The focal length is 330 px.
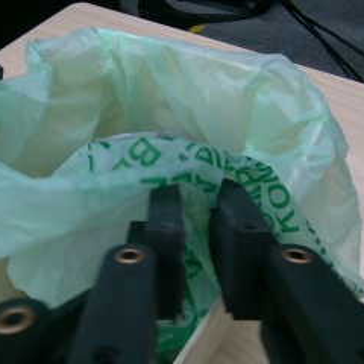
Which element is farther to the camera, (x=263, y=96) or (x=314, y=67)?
(x=314, y=67)

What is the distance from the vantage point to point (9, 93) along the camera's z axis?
0.479 ft

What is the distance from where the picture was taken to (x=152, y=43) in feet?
0.62

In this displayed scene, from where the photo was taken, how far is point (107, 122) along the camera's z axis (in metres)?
0.22

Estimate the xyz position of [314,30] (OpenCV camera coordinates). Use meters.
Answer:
(0.577, -0.659, 1.458)

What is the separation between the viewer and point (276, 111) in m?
0.16

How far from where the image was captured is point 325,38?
1426mm

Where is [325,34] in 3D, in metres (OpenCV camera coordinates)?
(0.617, -0.639, 1.445)

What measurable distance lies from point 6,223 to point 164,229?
0.05 m

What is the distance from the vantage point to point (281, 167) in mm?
112

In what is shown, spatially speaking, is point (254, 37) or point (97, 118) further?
point (254, 37)

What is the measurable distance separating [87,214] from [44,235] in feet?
0.05

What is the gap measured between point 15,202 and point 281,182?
7.8 cm

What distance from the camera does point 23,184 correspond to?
0.09 meters

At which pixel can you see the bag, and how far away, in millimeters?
(172, 162), 97 millimeters

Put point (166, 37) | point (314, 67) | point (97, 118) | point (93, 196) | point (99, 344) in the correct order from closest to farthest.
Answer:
point (99, 344)
point (93, 196)
point (97, 118)
point (166, 37)
point (314, 67)

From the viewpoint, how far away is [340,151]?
145 mm

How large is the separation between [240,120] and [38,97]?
103mm
